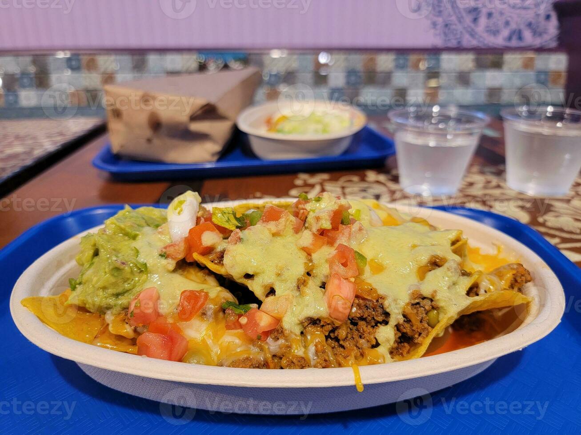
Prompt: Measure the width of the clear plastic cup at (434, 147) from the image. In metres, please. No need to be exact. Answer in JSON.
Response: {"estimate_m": 0.09}

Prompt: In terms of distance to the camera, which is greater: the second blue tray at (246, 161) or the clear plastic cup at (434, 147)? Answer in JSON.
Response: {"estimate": "second blue tray"}

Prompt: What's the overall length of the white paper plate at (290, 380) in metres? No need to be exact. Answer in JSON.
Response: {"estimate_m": 0.25}

